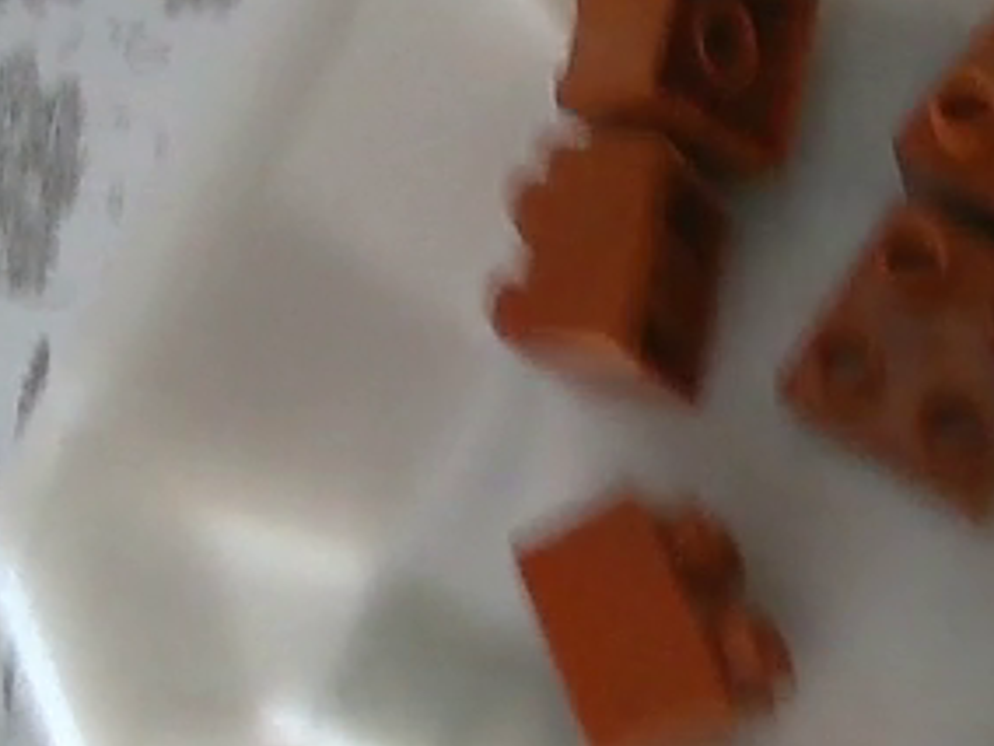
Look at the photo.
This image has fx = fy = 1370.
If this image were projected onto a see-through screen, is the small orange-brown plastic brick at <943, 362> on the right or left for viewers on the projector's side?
Right.
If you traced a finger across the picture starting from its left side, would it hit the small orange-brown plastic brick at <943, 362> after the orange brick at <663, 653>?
Yes.
